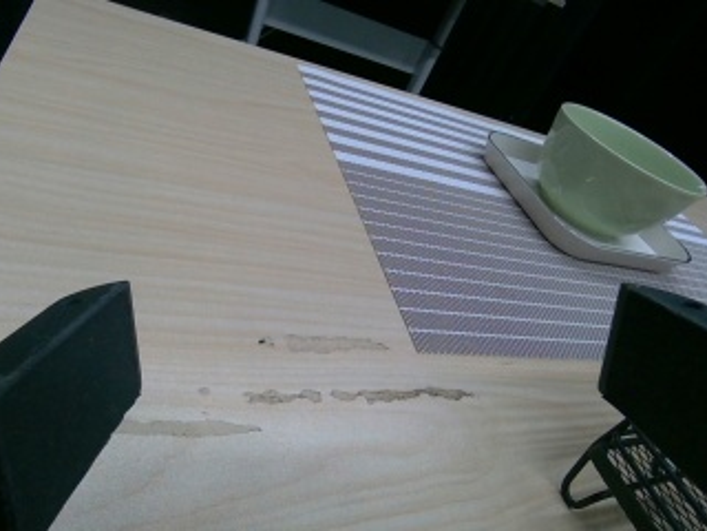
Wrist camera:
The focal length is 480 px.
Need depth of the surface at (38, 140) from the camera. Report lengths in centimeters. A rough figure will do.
21 centimeters.

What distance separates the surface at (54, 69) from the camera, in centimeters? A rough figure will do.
26 centimeters.

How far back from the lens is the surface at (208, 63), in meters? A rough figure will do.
0.35 meters.

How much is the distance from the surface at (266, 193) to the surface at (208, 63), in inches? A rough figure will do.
6 inches.

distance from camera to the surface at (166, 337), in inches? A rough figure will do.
7 inches.

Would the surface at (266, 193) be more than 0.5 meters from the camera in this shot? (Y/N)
N.

